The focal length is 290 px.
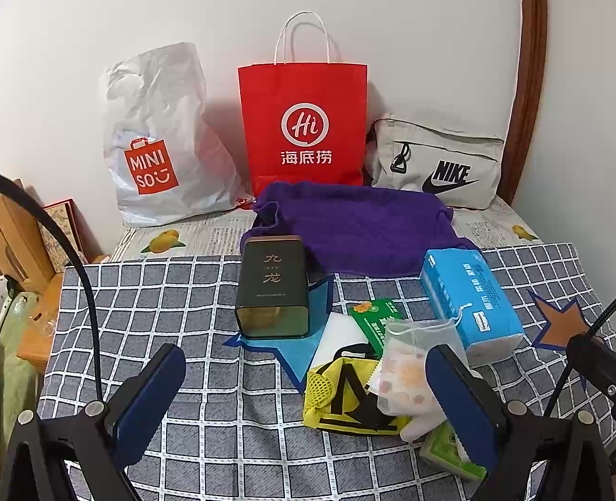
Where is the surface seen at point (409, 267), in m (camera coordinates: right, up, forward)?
(0.145, -0.024, 0.394)

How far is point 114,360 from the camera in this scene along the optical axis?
0.281 meters

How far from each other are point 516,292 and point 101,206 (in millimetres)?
962

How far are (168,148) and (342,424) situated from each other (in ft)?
1.464

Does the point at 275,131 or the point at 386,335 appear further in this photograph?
the point at 275,131

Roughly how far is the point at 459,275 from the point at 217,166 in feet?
1.407

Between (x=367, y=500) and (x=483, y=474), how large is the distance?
11.4cm

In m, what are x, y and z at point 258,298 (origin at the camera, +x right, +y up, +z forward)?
(-0.052, -0.050, 0.297)

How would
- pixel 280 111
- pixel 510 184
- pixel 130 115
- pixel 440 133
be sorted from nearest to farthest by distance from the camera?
pixel 130 115
pixel 280 111
pixel 440 133
pixel 510 184

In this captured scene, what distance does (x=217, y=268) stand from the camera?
1.318 ft

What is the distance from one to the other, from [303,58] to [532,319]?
2.094 ft

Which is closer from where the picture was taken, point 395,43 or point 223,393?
point 223,393

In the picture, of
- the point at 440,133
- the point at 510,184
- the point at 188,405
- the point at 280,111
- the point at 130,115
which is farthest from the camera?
the point at 510,184

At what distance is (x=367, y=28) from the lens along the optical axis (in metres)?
0.471

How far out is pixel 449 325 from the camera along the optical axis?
10.40 inches

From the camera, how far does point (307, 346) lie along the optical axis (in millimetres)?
318

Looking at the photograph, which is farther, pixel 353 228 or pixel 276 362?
pixel 353 228

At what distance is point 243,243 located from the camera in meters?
0.400

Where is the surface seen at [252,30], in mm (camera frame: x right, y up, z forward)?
(-113, 453, 454)

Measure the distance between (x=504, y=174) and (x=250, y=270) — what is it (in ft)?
2.628

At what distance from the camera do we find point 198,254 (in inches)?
17.42

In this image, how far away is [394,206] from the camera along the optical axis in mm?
542

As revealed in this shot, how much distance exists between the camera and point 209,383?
0.271 metres
